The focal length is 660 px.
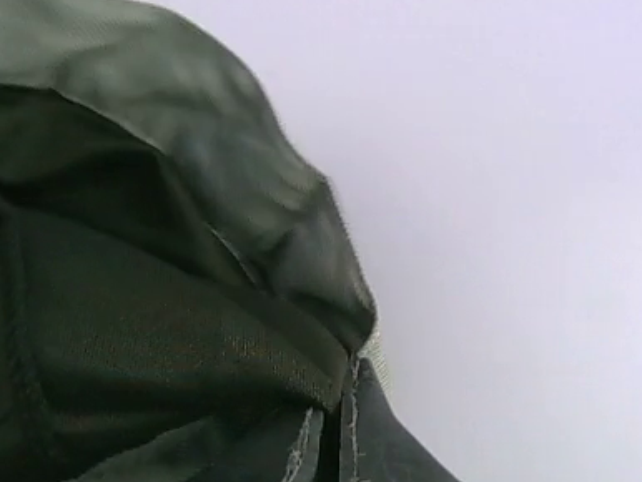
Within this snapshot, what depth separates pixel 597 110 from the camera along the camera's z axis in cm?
27.6

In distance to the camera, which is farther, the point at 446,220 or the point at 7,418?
the point at 446,220

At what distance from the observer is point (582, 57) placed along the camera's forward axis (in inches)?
10.91

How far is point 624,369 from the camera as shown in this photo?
0.894 feet

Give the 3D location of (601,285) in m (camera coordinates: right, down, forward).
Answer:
(0.120, 0.019, 0.274)

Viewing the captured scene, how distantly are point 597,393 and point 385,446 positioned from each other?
21.7 centimetres

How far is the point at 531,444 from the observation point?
0.897 feet

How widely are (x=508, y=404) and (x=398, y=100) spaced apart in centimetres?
13.8

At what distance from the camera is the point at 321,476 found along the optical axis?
0.288 feet

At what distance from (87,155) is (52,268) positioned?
0.111 feet

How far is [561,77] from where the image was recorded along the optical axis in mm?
277

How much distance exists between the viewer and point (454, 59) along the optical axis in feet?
0.917

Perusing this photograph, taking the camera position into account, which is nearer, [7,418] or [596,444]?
[7,418]

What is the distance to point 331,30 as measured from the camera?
28.3 centimetres

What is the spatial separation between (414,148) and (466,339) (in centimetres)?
8.4

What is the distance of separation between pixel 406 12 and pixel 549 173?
0.091m

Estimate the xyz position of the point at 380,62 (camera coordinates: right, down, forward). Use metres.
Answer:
(0.025, -0.075, 0.281)

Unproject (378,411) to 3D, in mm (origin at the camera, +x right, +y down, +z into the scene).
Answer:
(9, 28, 106)

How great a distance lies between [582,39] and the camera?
27.7 cm

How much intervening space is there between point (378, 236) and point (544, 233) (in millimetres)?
71

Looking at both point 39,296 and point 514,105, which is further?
point 514,105
